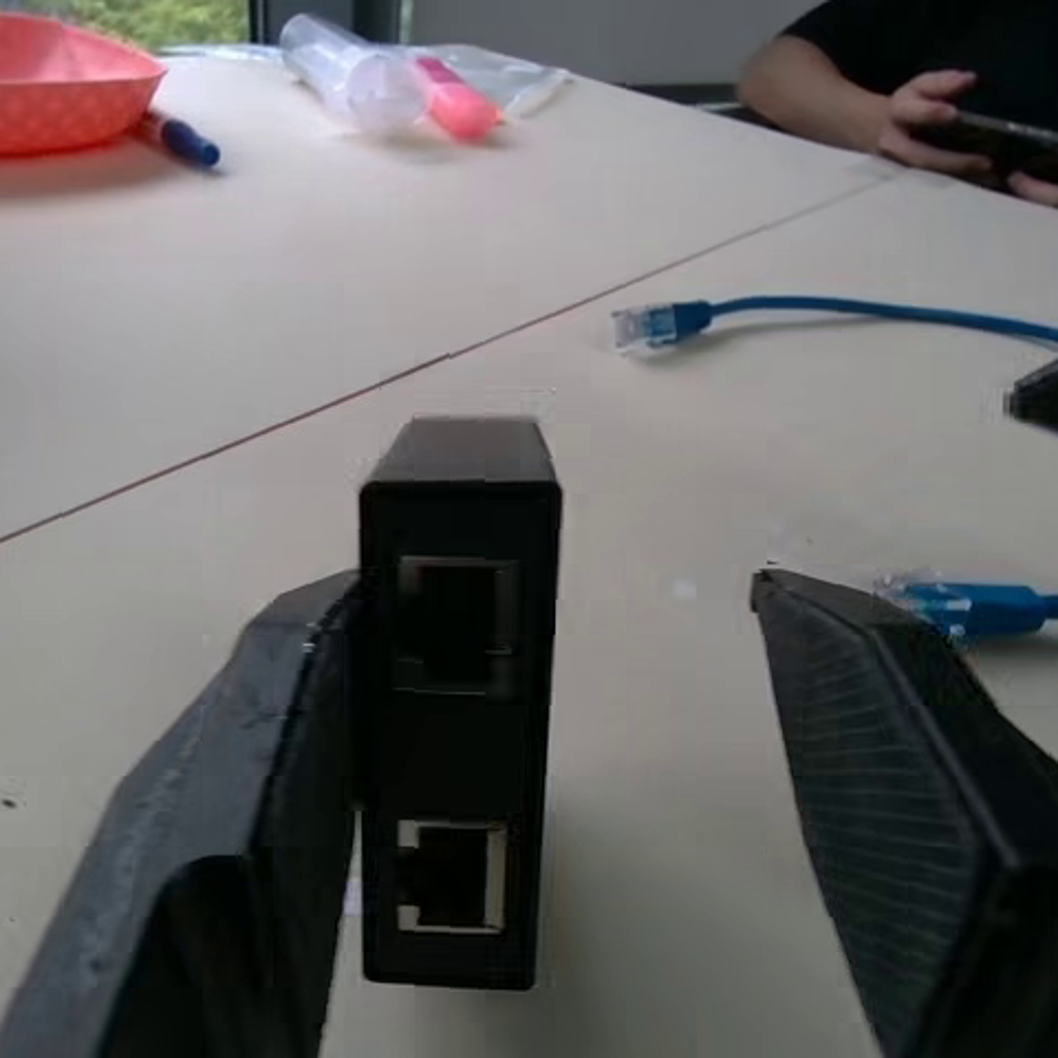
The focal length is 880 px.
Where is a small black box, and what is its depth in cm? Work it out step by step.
Location: (463, 501)
Opposite edges: (357, 701), (546, 704)
Span in pixels = √((546 - 357)² + (704 - 701)²) = 189 px
Real span ≈ 2.0 cm
Depth = focal length × real span / span in pixels = 880 × 2.0 / 189 = 9.3 cm
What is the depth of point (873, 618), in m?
0.08
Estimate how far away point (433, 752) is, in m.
0.09
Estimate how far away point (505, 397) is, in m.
0.27
